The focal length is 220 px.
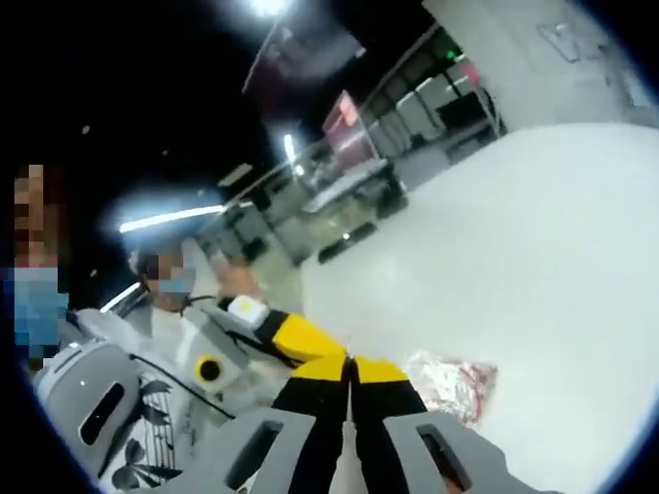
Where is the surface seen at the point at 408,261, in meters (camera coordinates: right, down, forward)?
(0.098, 0.009, 0.324)

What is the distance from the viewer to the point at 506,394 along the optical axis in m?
0.093

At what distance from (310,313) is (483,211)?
1.131ft

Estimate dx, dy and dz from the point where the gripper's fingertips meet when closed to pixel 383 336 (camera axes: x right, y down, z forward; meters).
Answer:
(0.031, 0.031, 0.094)

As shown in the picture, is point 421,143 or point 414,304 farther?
point 421,143

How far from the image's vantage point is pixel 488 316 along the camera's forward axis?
0.524 ft

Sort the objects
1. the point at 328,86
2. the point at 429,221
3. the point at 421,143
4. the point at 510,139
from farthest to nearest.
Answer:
the point at 421,143
the point at 510,139
the point at 328,86
the point at 429,221

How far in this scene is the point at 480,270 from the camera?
21.5 centimetres

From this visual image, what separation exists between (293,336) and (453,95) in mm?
3912

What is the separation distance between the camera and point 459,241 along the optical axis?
28.8 centimetres

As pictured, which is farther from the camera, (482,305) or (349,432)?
(482,305)

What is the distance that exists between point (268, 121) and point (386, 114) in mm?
4071

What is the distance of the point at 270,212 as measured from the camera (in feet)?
13.615

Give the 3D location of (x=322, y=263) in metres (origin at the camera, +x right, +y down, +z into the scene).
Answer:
(-0.053, 0.020, 0.540)

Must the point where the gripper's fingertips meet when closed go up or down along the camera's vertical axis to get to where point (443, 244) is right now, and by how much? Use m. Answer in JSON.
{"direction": "up", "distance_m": 0.073}

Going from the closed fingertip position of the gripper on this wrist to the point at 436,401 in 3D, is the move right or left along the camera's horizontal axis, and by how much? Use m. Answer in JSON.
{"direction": "right", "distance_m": 0.050}

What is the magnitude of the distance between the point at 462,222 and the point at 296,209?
4.249 metres

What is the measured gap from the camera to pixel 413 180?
2.474 m

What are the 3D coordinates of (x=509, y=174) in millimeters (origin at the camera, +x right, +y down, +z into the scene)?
(382, -189, 371)

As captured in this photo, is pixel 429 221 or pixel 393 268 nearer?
pixel 393 268

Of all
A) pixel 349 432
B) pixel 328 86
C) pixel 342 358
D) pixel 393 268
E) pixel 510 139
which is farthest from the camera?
pixel 510 139

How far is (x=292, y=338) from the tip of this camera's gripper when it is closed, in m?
0.050

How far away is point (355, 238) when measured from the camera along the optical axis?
1.889 ft

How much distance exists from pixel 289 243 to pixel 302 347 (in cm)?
396.1

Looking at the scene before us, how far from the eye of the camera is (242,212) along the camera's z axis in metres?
3.961

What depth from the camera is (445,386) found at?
0.387 feet

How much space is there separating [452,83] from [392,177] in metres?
3.233
